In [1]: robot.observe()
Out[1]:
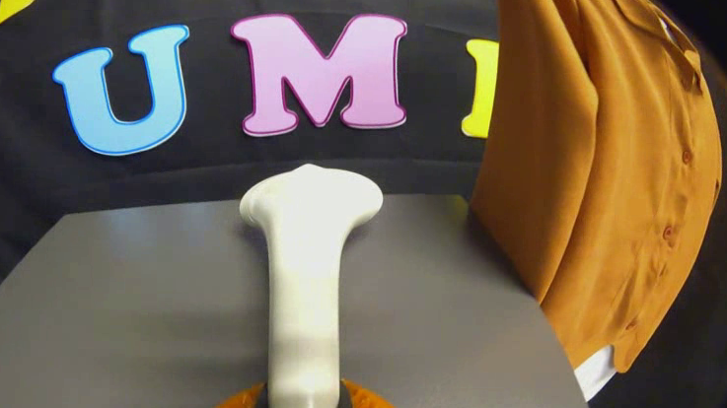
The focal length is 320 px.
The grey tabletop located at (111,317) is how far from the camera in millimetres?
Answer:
~171 millimeters
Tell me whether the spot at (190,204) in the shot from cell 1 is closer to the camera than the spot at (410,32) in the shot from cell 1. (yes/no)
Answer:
Yes
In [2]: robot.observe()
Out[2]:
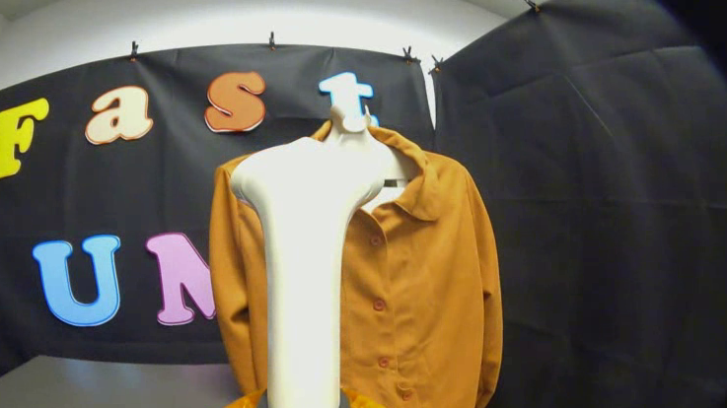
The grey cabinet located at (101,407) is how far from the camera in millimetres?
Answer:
~265 millimeters
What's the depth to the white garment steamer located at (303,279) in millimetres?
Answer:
~120 millimeters
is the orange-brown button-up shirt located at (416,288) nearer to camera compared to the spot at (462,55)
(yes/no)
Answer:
Yes
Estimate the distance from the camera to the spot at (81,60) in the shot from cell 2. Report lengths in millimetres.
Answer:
~727 millimeters
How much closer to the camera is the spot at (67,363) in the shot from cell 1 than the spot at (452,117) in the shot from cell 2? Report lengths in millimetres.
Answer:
1105 millimeters
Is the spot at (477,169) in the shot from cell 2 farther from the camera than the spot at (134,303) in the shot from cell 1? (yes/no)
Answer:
Yes
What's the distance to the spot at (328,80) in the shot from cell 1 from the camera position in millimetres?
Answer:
~627 millimeters
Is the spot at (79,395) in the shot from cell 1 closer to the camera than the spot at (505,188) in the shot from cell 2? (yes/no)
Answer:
Yes
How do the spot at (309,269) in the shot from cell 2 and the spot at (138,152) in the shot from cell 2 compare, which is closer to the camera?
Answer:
The spot at (309,269) in the shot from cell 2
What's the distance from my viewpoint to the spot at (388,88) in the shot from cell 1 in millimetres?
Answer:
~671 millimeters
